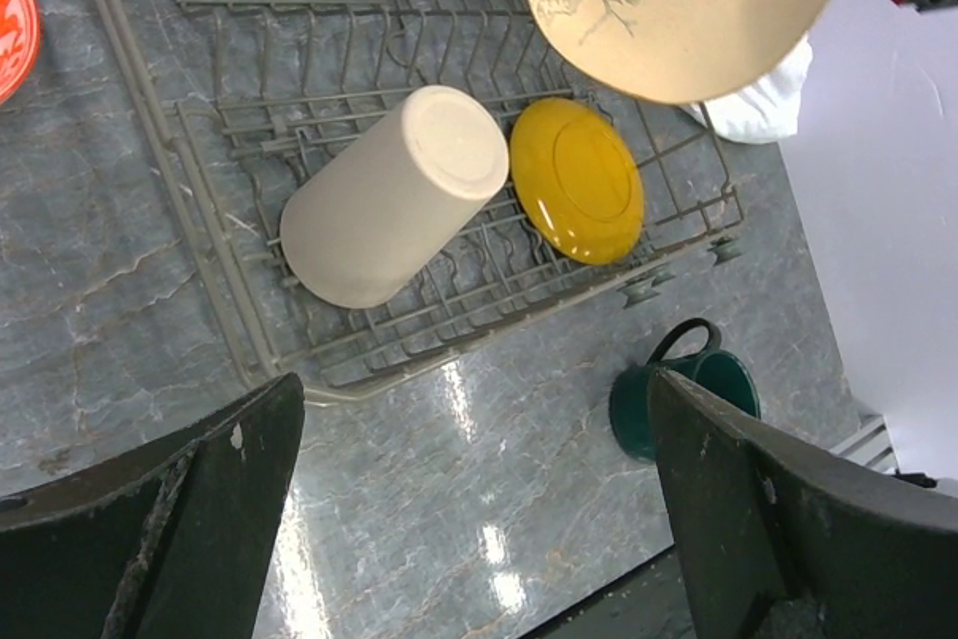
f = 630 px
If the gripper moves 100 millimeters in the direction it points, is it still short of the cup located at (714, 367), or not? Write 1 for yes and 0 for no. 1
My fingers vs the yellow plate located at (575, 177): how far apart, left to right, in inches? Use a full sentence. In the left-right direction, the yellow plate located at (575, 177) is displaced from the claw by 3.1 inches right.
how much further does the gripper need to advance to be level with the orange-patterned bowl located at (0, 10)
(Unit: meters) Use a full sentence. The gripper's remaining advance to be level with the orange-patterned bowl located at (0, 10) is 0.204 meters.
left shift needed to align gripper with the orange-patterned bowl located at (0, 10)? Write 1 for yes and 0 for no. 1
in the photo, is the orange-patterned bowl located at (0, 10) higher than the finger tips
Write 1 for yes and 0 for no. 1.
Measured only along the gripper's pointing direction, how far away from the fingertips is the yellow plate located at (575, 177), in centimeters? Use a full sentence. Along the gripper's pointing direction, the yellow plate located at (575, 177) lies ahead of the fingertips by 32.2 centimeters.
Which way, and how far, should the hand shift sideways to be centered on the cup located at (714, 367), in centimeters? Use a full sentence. Relative to the jaws, the side-to-side position of the cup located at (714, 367) is 18.9 centimeters right.
